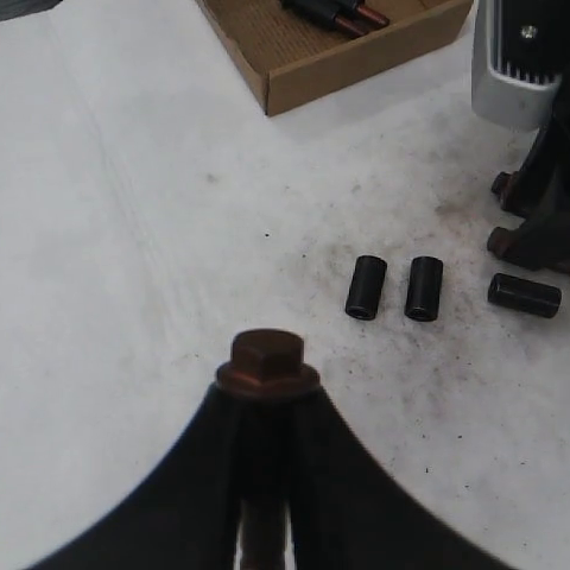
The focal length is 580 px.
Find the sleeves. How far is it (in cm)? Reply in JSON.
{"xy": [367, 287], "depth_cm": 32.9}
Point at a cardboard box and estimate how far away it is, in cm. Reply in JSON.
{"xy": [347, 54], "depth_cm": 37.8}
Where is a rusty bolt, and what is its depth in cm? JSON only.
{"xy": [267, 356], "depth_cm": 10.5}
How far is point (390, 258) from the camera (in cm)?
35.3
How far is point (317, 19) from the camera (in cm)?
42.3
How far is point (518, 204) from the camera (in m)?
0.318
